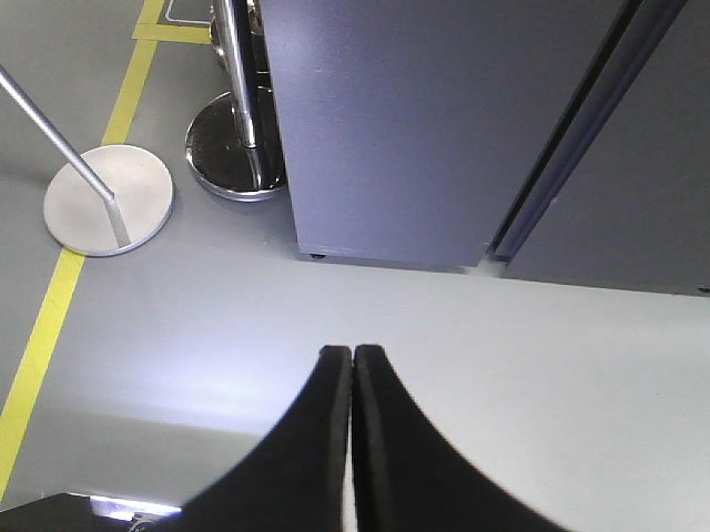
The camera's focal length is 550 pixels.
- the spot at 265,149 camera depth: 1.255 m
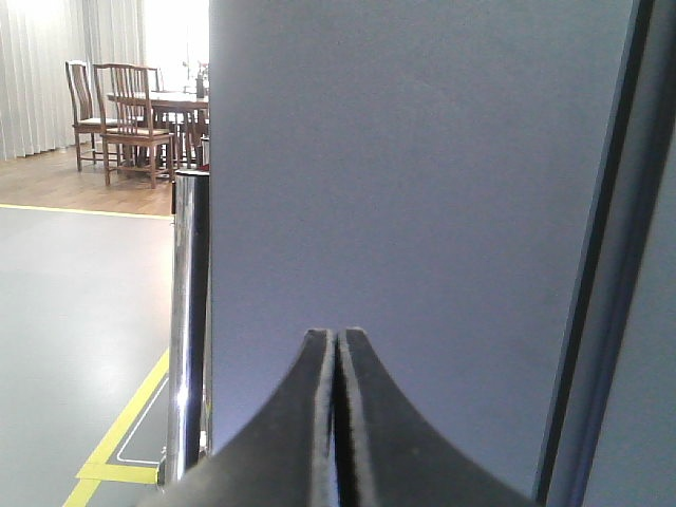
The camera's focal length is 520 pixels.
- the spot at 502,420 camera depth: 0.589 m
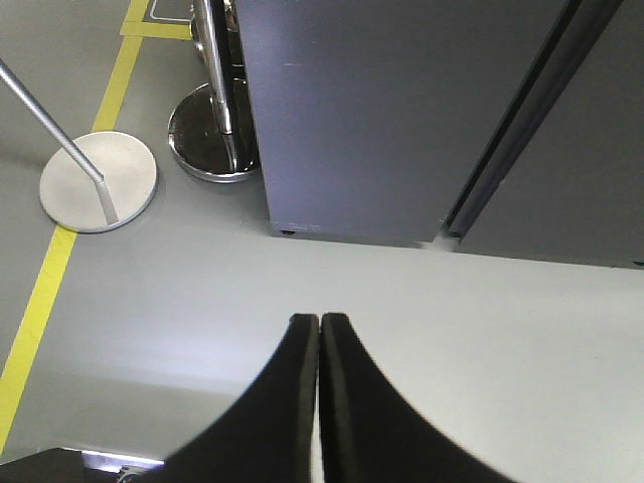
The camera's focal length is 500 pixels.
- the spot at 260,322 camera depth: 1.099 m
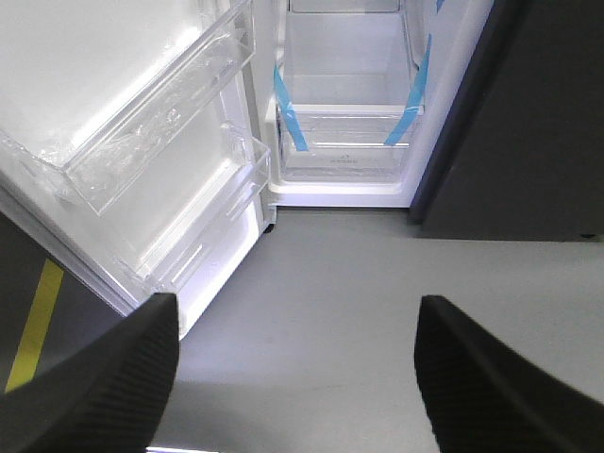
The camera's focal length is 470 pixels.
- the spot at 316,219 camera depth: 1.235 m
